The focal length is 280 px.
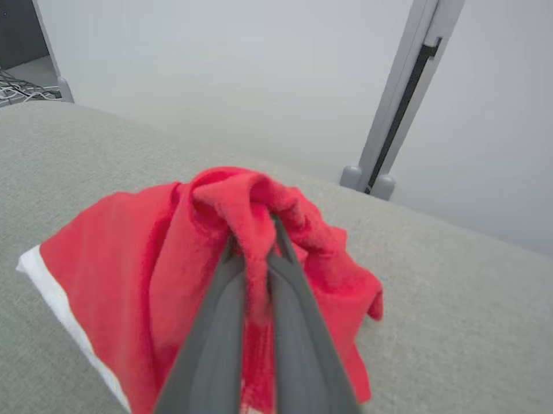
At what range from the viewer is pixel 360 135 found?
56.5 cm

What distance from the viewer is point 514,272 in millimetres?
270

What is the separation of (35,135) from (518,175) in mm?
758

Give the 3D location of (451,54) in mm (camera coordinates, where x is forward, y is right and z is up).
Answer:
(431, 268, 234)

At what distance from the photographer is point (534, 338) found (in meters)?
0.213

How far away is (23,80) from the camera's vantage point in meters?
1.376

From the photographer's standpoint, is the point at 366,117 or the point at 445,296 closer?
the point at 445,296

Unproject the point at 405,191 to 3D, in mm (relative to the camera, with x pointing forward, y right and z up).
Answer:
(594, 267, 33)

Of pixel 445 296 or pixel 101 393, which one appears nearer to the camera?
pixel 101 393

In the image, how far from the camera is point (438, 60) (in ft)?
1.456

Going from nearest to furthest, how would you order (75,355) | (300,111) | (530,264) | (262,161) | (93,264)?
(93,264) → (75,355) → (530,264) → (262,161) → (300,111)

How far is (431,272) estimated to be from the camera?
0.252 metres

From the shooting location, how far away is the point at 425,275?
247 millimetres

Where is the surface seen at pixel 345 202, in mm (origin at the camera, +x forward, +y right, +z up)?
(327, 79, 5)

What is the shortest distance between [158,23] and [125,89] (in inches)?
9.61

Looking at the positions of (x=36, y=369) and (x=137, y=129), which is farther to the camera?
(x=137, y=129)

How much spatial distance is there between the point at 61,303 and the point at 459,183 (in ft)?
2.004

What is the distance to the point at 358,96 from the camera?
0.526 m

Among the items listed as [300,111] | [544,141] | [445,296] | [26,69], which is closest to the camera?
[445,296]

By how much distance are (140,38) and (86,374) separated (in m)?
0.741

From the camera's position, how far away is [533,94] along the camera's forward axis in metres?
0.416

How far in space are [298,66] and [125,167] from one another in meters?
0.382

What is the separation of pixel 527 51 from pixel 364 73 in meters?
0.227
